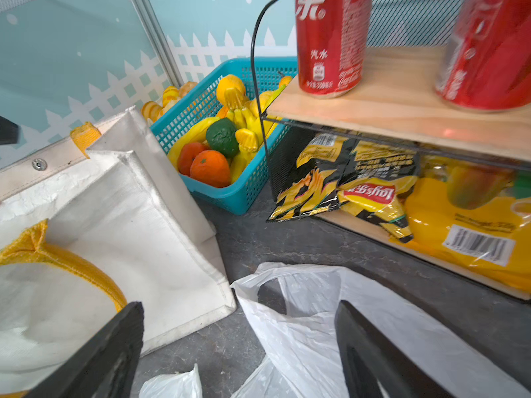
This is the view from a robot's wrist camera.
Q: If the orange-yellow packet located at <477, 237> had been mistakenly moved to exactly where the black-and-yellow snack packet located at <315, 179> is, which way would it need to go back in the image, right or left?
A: Right.
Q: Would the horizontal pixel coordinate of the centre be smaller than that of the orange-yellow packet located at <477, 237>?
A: Yes.
